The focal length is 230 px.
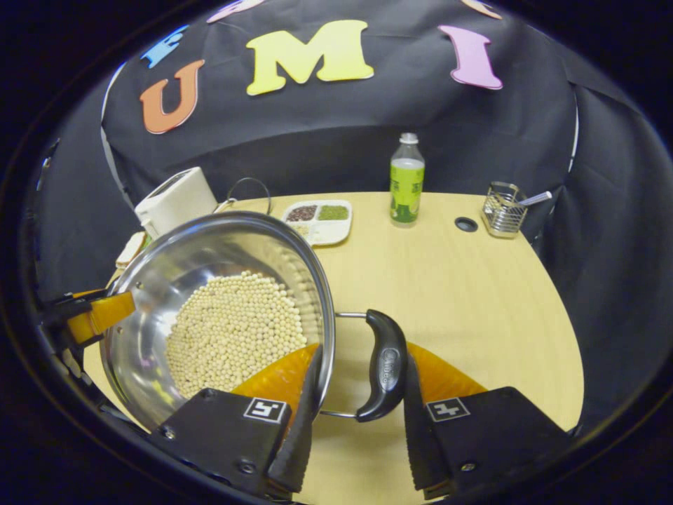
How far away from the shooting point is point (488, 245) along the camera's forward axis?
0.394m

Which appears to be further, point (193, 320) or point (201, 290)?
point (201, 290)

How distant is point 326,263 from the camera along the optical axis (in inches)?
16.31

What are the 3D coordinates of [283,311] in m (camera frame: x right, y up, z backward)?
(-0.048, -0.059, -0.191)

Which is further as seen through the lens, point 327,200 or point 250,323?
point 327,200

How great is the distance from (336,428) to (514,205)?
0.528 meters

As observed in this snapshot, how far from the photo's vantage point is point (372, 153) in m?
0.593

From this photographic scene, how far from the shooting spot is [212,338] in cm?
18.1

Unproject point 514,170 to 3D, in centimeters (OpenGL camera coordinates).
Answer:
(60.4, 33.4, -54.8)

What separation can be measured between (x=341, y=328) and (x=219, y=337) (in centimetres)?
18.0

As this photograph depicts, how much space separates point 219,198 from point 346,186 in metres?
0.452

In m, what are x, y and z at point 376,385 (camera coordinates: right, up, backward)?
(0.019, -0.077, -0.096)

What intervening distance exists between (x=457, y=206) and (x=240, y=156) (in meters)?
0.649

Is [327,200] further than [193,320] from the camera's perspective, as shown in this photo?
Yes

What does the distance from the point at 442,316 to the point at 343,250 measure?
230mm

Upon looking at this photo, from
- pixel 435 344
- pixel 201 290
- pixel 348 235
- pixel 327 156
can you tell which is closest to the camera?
pixel 201 290

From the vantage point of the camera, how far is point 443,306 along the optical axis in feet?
1.023

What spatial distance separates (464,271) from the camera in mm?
355

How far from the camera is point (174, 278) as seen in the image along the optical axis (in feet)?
0.709

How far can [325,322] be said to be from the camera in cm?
12.1

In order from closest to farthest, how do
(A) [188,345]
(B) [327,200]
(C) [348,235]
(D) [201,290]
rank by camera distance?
(A) [188,345] < (D) [201,290] < (C) [348,235] < (B) [327,200]

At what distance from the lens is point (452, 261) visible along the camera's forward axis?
378 mm

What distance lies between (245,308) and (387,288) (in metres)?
0.230
